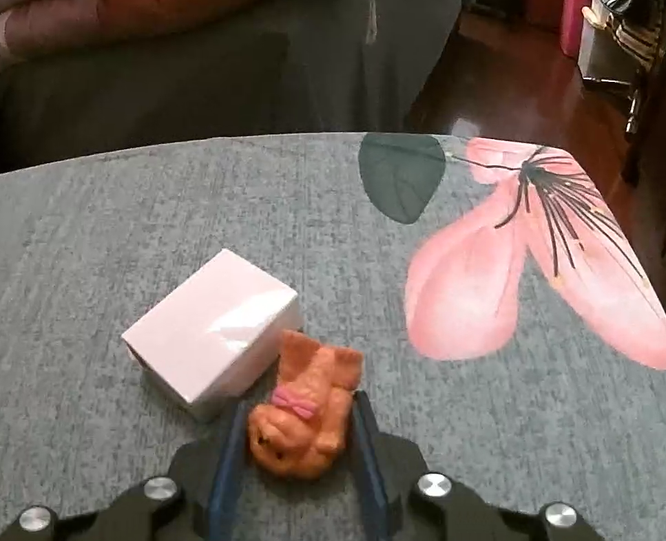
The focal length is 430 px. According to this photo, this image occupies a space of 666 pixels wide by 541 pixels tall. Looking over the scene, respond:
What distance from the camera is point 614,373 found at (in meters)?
0.134

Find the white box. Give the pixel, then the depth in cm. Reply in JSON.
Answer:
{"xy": [215, 342], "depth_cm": 12.1}

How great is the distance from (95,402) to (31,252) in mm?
100

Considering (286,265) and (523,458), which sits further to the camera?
(286,265)

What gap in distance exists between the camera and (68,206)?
7.63 inches

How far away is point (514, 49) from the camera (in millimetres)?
1712

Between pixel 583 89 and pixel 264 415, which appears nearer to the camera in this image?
pixel 264 415

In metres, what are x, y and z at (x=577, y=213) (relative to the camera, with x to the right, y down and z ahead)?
(0.127, -0.031, 0.192)

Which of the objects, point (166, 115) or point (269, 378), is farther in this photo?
point (166, 115)

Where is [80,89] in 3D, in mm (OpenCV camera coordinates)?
(-314, -238, 435)

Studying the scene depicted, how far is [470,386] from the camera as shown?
133 millimetres

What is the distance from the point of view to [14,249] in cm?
17.5

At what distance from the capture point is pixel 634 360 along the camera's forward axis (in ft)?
0.449

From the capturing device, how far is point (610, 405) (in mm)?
125

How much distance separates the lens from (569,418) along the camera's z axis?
12.4 centimetres

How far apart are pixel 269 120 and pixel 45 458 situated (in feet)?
1.194

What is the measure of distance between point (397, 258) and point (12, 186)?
0.240 m

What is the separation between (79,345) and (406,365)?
12.2cm
